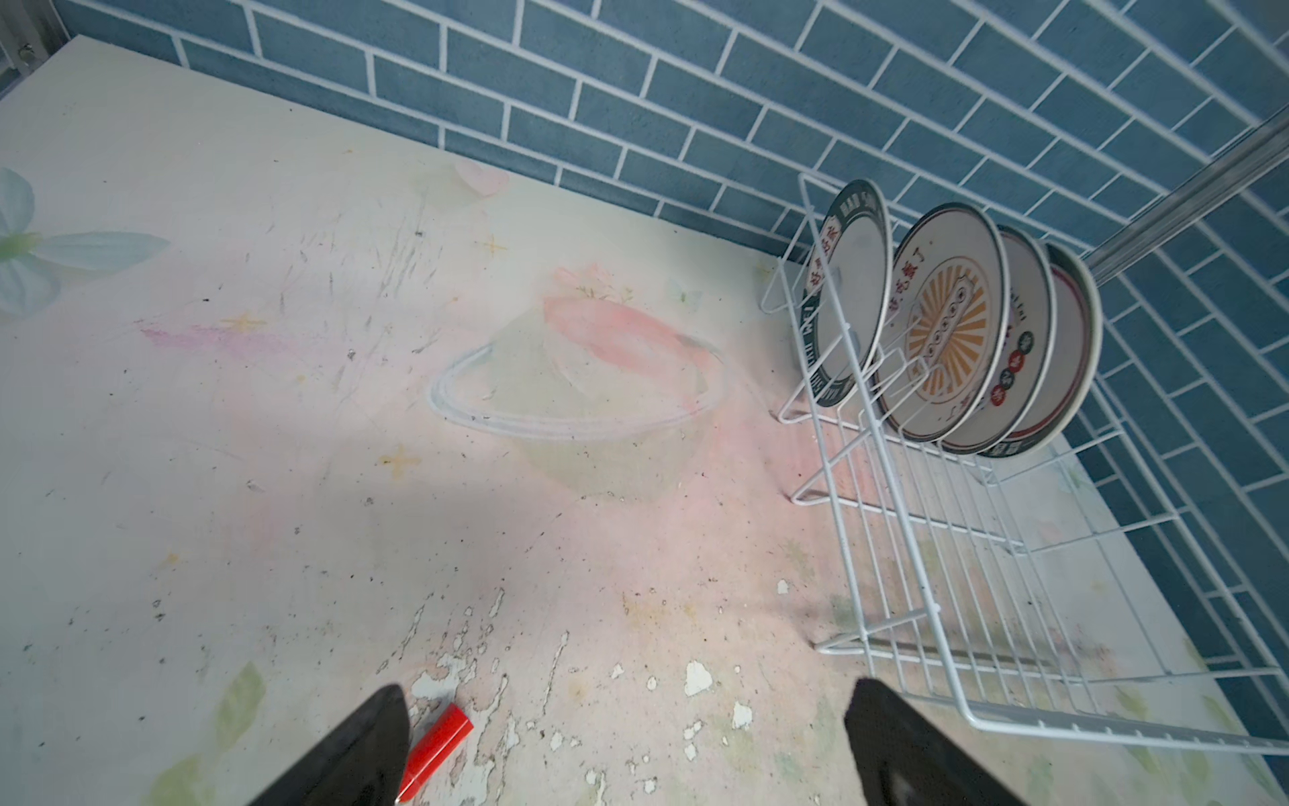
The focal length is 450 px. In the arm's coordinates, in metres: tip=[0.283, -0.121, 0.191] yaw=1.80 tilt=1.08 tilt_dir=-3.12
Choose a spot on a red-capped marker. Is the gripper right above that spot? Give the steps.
Red-capped marker: at (440, 739)
Going straight down, the gripper lands at: (494, 738)
Offset right in the picture ≈ -0.028 m
Offset up in the picture ≈ -0.001 m
Picture right, in the arm's axes = (cos(yaw), sin(yaw)) = (cos(1.80), sin(1.80)) = (-0.227, 0.974)
Picture up, in the arm's axes = (-sin(yaw), cos(yaw)) = (-0.974, -0.227)
Move = offset right × picture right + offset up × picture up = -0.028 × (-0.227, 0.974) + (-0.001) × (-0.974, -0.227) = (0.007, -0.027) m
Goal = tip + move = (0.283, -0.121) + (0.007, -0.027) = (0.290, -0.148) m
Length of the move = √(0.007² + (-0.027)²) = 0.028 m
Lined up (within 0.02 m)? 0.028 ≥ 0.02, so no
